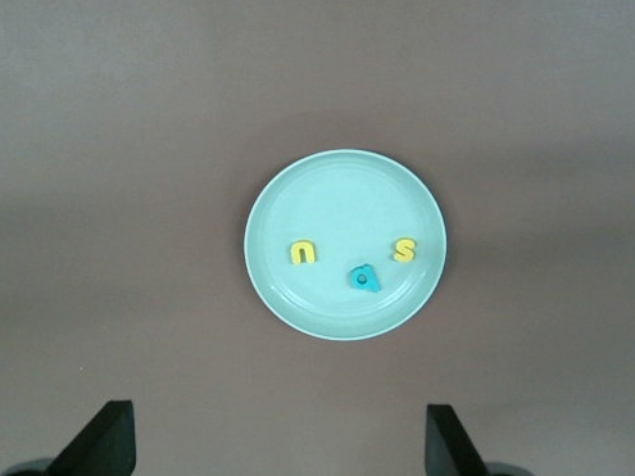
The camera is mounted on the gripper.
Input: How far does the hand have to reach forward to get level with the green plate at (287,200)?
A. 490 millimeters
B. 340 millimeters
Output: B
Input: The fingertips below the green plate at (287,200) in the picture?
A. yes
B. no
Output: A
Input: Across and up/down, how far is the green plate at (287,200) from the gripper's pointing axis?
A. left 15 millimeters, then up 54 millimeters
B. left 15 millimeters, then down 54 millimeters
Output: A
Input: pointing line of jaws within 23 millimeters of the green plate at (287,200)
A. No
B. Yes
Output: A
